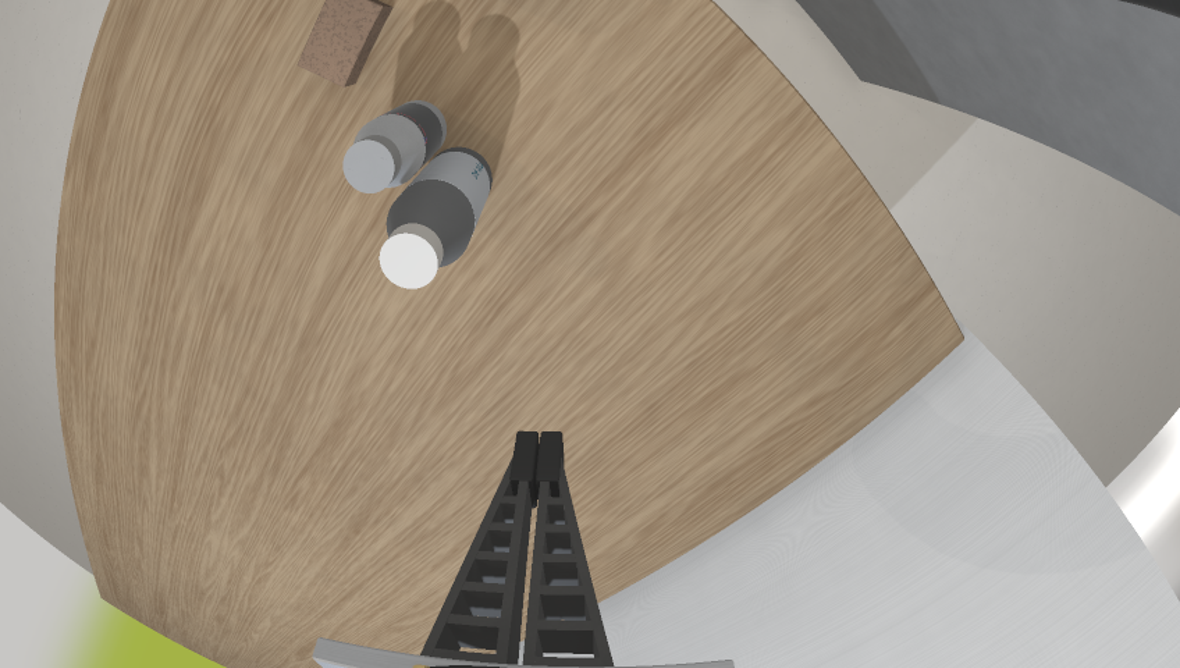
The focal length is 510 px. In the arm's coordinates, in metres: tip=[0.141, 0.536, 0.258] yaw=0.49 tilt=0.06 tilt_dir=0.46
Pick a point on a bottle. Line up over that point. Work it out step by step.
Bottle: pixel (434, 217)
Where the gripper would land: (551, 192)
Offset right in the picture ~ -0.057 m
Offset up in the picture ~ 0.028 m, after correcting for the viewing angle (in raw pixels, the point is below the landing spot)
Picture right, in the arm's axes = (cos(yaw), sin(yaw)) = (cos(0.49), sin(0.49)) = (0.882, 0.471)
Picture up, in the arm's axes = (-sin(yaw), cos(yaw)) = (-0.471, 0.882)
Move = offset right * picture right + offset up * picture up = -0.057 * (0.882, 0.471) + 0.028 * (-0.471, 0.882) = (-0.063, -0.002) m
Goal = tip + move = (0.141, 0.536) + (-0.063, -0.002) = (0.078, 0.534) m
Length of the move = sqrt((-0.063)**2 + (-0.002)**2) = 0.063 m
Already lined up (within 0.02 m)? 0.063 >= 0.02, so no
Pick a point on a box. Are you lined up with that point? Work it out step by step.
Box: pixel (344, 39)
Where the gripper would land: (551, 192)
Offset right in the picture ~ -0.131 m
Offset up in the picture ~ 0.128 m
Picture right, in the arm's axes = (cos(yaw), sin(yaw)) = (cos(0.49), sin(0.49)) = (0.882, 0.471)
Picture up, in the arm's axes = (-sin(yaw), cos(yaw)) = (-0.471, 0.882)
Move = offset right * picture right + offset up * picture up = -0.131 * (0.882, 0.471) + 0.128 * (-0.471, 0.882) = (-0.176, 0.051) m
Goal = tip + move = (0.141, 0.536) + (-0.176, 0.051) = (-0.035, 0.587) m
Length of the move = sqrt((-0.176)**2 + 0.051**2) = 0.183 m
Lined up (within 0.02 m)? 0.183 >= 0.02, so no
